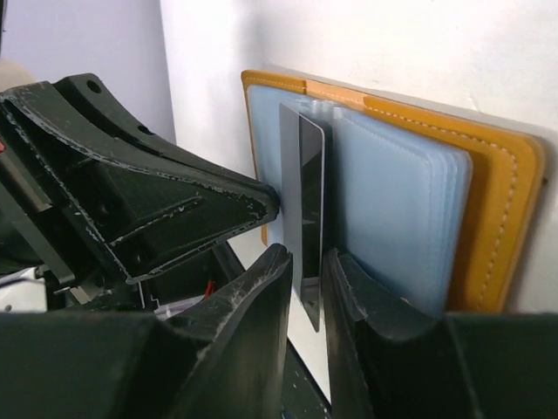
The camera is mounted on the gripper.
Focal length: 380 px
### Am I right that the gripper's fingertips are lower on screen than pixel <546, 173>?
Yes.

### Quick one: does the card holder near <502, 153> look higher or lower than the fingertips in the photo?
Higher.

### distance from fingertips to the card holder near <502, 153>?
3.5 inches.

